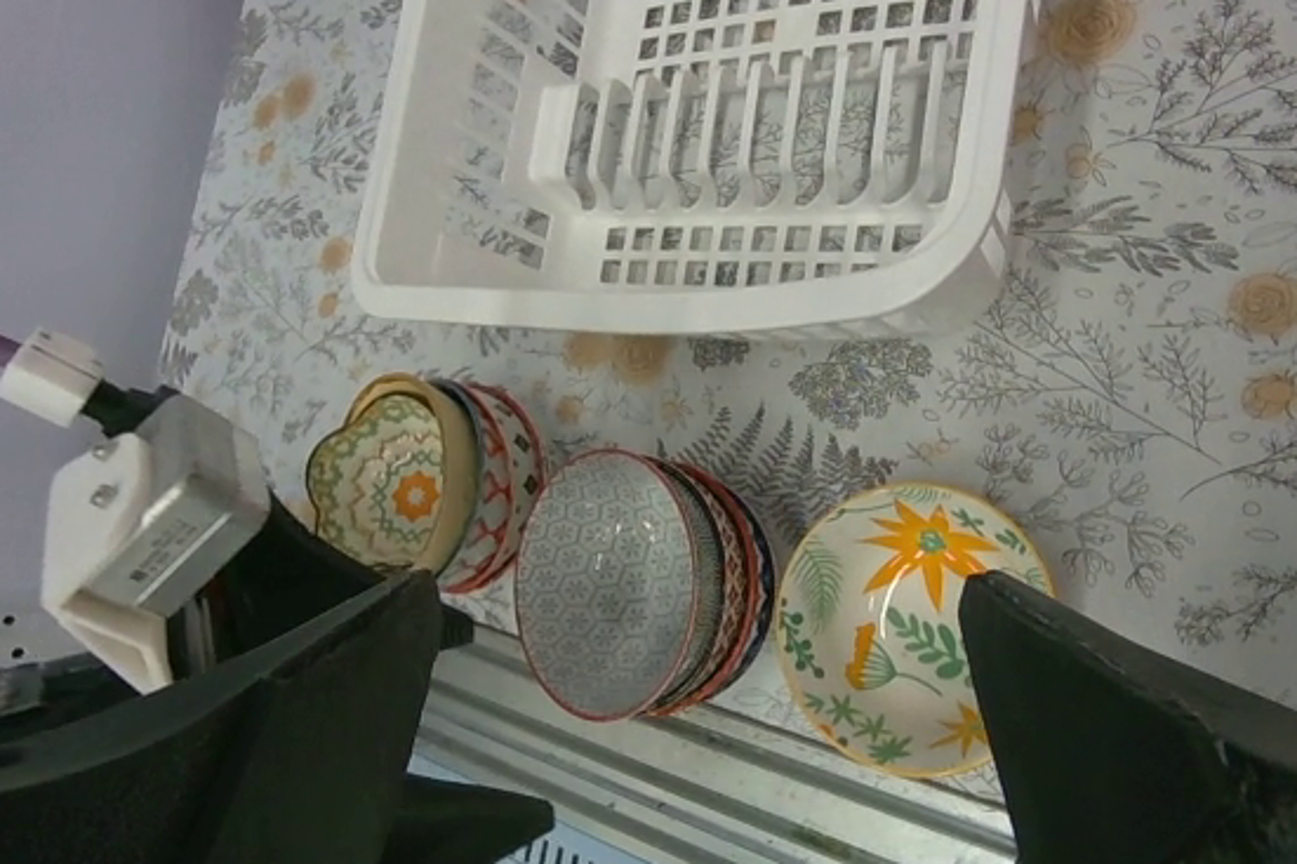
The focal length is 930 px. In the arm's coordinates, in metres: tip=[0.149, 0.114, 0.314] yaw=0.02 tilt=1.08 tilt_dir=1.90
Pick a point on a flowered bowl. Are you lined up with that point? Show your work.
Flowered bowl: at (869, 594)
Spot straight below the gripper: (1044, 554)
Error right in the image ≈ -0.078 m
Error up in the image ≈ -0.019 m
Image right, in the arm's axes = (cos(yaw), sin(yaw)) = (cos(0.02), sin(0.02)) = (1.000, 0.020)
Image up, in the arm's axes = (-sin(yaw), cos(yaw)) = (-0.020, 1.000)
Move = error right · image right + error up · image up = -0.078 · (1.000, 0.020) + (-0.019) · (-0.020, 1.000) = (-0.078, -0.021) m
Target = tip + move = (0.149, 0.114) + (-0.078, -0.021) = (0.071, 0.093) m
Length of the move = √((-0.078)² + (-0.021)²) = 0.081 m
Lined up (within 0.02 m)? 0.081 ≥ 0.02, so no
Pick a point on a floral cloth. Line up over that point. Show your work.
Floral cloth: at (1199, 391)
Spot straight below the gripper: (1044, 554)
Error right in the image ≈ 0.067 m
Error up in the image ≈ 0.070 m
Image right, in the arm's axes = (cos(yaw), sin(yaw)) = (cos(0.02), sin(0.02)) = (1.000, 0.020)
Image up, in the arm's axes = (-sin(yaw), cos(yaw)) = (-0.020, 1.000)
Move = error right · image right + error up · image up = 0.067 · (1.000, 0.020) + 0.070 · (-0.020, 1.000) = (0.066, 0.071) m
Target = tip + move = (0.149, 0.114) + (0.066, 0.071) = (0.215, 0.185) m
Length of the move = √(0.066² + 0.071²) = 0.097 m
Lined up before the move (within 0.02 m)? 0.097 ≥ 0.02, so no
